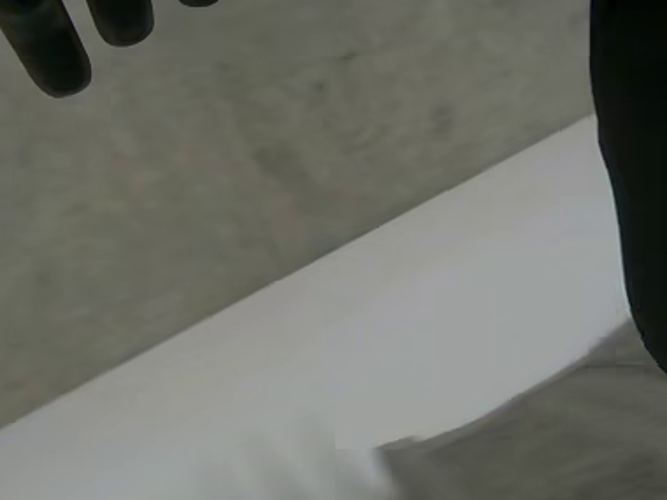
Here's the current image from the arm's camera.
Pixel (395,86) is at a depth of 70cm.
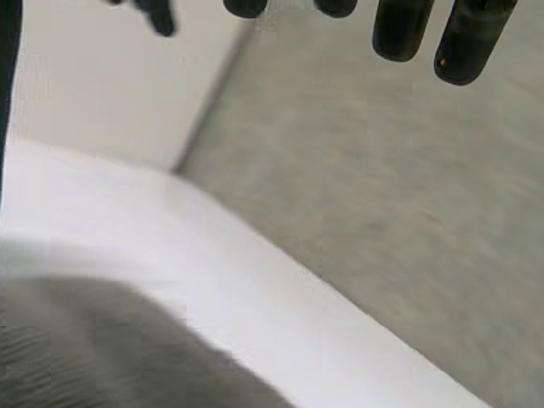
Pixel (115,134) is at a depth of 80cm.
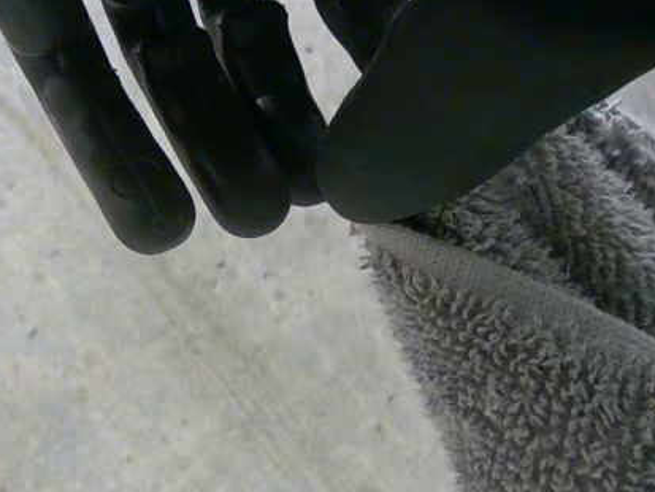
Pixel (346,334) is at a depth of 77cm.
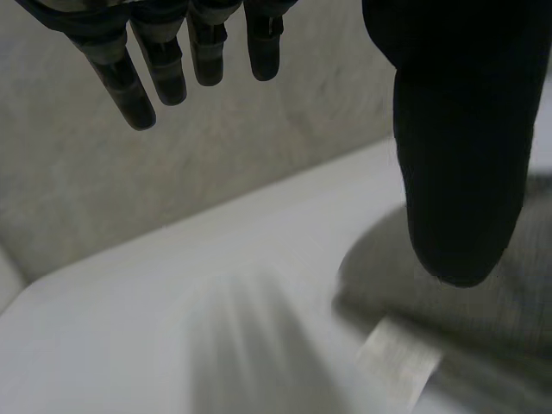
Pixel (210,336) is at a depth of 30cm.
